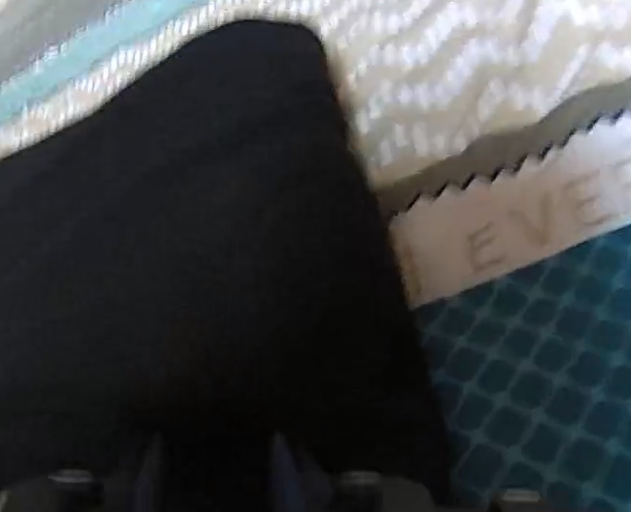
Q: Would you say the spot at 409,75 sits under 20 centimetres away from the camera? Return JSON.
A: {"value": false}
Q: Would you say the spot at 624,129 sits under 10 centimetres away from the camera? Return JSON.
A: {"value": false}
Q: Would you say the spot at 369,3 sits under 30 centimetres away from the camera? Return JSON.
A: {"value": false}
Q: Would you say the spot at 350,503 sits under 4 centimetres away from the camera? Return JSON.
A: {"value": false}
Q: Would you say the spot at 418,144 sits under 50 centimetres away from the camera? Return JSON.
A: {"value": true}
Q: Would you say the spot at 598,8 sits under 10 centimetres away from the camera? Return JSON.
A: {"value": false}
